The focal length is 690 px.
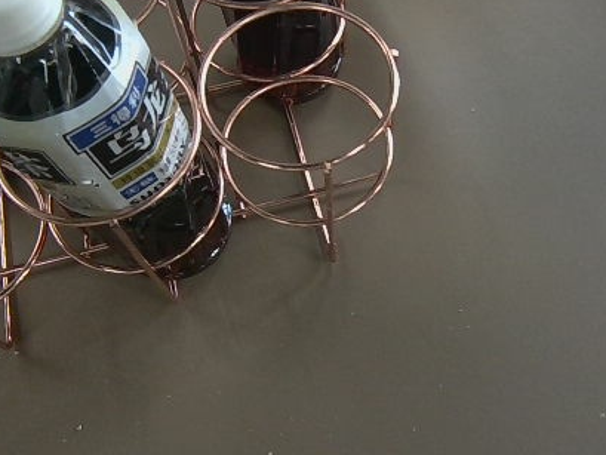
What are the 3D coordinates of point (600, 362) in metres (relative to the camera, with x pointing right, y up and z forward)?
(0.155, -0.070, 0.354)

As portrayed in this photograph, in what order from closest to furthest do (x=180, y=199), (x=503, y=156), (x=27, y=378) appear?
1. (x=180, y=199)
2. (x=27, y=378)
3. (x=503, y=156)

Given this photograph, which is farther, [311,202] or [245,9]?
[311,202]

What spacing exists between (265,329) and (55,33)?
0.672ft

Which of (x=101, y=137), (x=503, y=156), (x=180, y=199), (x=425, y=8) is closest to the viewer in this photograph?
(x=101, y=137)

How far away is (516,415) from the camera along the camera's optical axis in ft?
1.136

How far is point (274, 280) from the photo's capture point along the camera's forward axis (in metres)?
0.382

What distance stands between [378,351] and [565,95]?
0.199 m

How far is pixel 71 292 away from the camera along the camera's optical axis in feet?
1.266

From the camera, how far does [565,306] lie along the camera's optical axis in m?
0.366

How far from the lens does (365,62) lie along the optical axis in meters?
0.435

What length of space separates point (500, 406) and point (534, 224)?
0.104m

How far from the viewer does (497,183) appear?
0.397m

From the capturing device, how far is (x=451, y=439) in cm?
34.4

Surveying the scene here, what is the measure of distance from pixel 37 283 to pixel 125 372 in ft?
0.240

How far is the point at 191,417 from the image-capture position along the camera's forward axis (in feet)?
1.168

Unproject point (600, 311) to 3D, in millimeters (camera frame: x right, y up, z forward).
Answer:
(160, -45, 364)

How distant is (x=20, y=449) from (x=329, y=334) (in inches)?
6.46

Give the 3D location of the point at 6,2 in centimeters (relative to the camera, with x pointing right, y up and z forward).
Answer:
(-8.2, 6.3, 19.3)

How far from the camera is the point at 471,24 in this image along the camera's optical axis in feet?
1.449

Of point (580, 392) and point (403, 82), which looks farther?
point (403, 82)

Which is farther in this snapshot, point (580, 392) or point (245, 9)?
point (580, 392)

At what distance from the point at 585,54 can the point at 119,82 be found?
322mm
